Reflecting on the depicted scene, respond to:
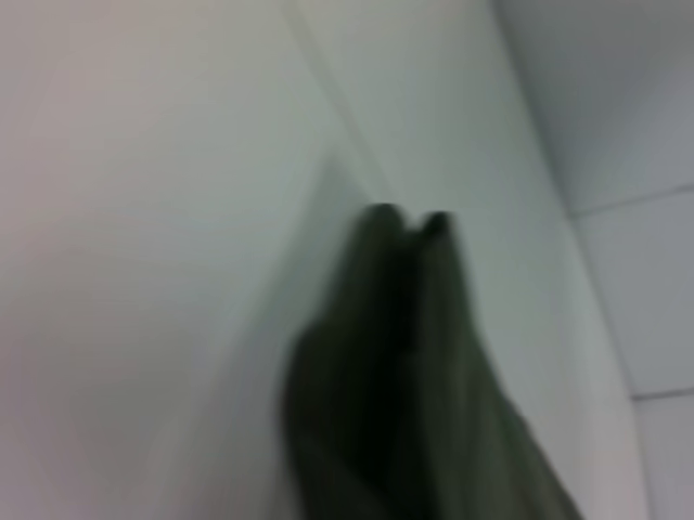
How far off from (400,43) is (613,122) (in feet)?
1.81

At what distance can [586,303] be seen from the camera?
0.91 meters

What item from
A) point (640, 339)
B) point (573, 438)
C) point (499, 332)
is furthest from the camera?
point (640, 339)

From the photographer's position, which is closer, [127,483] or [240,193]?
[127,483]

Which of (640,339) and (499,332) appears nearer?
(499,332)

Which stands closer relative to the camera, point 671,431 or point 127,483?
point 127,483

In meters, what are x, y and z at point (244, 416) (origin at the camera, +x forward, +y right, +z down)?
(0.189, -0.027, 0.044)

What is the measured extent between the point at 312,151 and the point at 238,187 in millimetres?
63

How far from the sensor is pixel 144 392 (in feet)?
0.52

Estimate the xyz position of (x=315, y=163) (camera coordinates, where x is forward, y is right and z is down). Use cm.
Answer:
(27.0, -1.0, -4.2)

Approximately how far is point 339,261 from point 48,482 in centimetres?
15.6

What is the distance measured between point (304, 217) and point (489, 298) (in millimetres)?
246

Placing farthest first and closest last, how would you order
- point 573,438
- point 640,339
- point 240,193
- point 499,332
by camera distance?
point 640,339 > point 573,438 > point 499,332 > point 240,193

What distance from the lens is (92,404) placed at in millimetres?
143

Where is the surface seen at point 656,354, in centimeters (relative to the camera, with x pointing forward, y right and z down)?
(108.5, 51.5, 14.8)

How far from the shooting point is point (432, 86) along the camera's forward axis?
1.515ft

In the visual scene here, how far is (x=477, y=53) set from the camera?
0.64 m

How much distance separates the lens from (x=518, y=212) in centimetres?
63.3

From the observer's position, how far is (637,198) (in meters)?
0.93

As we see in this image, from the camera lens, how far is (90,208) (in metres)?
0.16

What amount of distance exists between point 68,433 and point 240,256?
0.08 metres

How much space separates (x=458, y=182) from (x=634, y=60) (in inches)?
19.28

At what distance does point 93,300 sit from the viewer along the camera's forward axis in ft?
0.49
